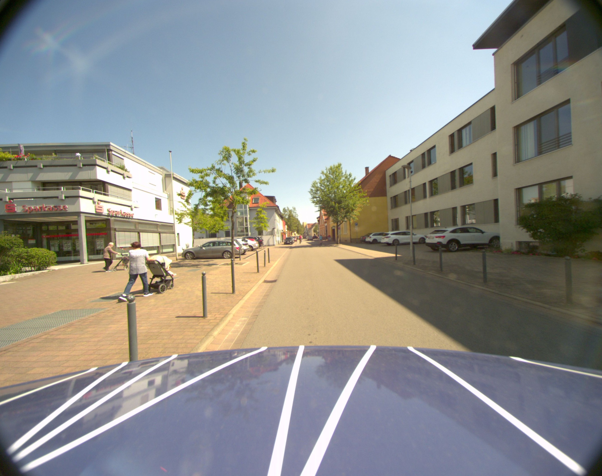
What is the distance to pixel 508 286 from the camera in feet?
19.1

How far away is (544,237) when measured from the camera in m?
8.43

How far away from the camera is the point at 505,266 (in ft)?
27.8

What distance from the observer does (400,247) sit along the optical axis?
19.5m

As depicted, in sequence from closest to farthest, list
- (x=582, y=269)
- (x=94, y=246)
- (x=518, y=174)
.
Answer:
1. (x=582, y=269)
2. (x=518, y=174)
3. (x=94, y=246)

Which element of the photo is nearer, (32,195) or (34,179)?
(32,195)

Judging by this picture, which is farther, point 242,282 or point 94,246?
point 94,246

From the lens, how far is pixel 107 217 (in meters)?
16.0

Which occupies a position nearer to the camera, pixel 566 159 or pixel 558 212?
pixel 558 212

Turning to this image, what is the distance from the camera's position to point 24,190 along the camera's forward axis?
607 inches

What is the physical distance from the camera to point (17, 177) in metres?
15.3

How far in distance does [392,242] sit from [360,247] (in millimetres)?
3374

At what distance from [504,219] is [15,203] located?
97.8ft

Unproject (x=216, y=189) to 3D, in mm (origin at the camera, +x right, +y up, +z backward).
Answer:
(-4736, 2792, -11684)

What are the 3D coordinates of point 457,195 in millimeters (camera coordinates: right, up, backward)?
(13683, 3941, -18595)

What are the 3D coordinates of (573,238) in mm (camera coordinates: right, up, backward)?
(10266, 82, -8001)

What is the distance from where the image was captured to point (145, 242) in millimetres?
19877

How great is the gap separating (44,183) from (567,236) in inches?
1216

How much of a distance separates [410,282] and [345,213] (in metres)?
24.1

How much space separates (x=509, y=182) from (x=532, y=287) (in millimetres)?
8958

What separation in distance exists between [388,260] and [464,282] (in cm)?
565

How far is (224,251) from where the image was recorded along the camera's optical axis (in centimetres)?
1612

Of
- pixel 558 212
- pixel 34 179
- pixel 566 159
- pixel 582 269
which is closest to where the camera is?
pixel 582 269
